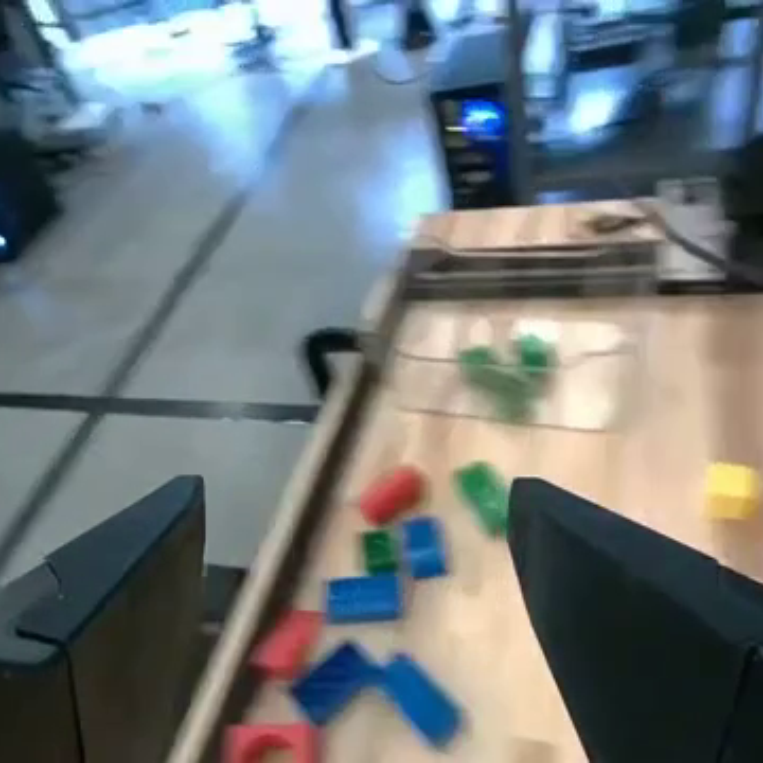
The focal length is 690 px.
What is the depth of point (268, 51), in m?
4.476
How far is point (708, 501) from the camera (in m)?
0.522
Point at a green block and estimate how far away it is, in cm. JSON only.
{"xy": [477, 480], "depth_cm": 59.5}
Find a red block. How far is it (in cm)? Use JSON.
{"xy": [280, 653], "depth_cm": 53.1}
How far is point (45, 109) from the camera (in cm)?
411.0
